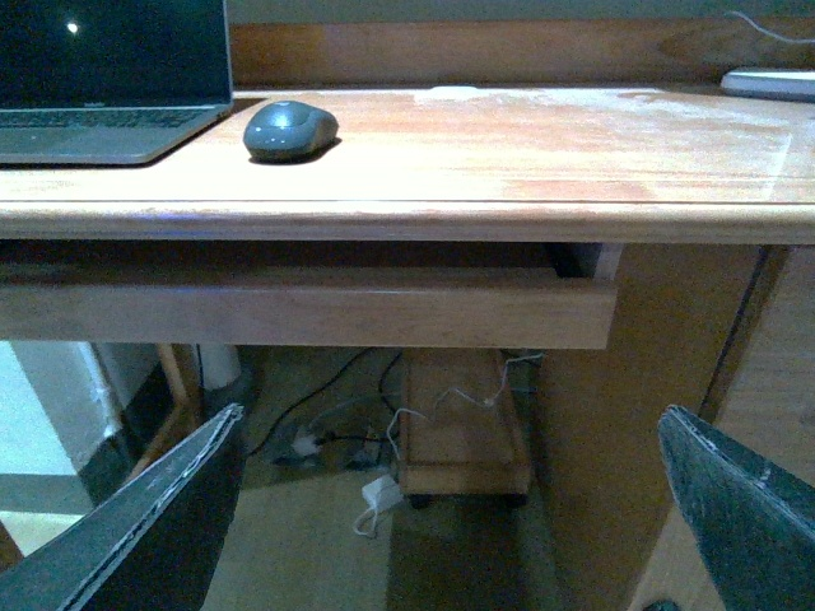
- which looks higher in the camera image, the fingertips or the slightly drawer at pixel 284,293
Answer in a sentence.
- The slightly drawer at pixel 284,293 is higher in the camera image.
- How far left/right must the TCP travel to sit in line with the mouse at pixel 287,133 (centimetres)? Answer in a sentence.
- To be in line with the mouse at pixel 287,133, the fingertips should slide 9.9cm left.
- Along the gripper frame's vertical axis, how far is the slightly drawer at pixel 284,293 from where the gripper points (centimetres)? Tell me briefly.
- Shift 9.4cm down.
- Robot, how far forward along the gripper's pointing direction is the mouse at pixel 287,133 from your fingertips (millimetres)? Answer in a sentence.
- The mouse at pixel 287,133 lies ahead of the gripper tips, along the gripper axis, by 315mm.
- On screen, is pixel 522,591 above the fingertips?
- No.
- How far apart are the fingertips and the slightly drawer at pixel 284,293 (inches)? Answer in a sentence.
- The slightly drawer at pixel 284,293 lies roughly 10.5in from the fingertips.
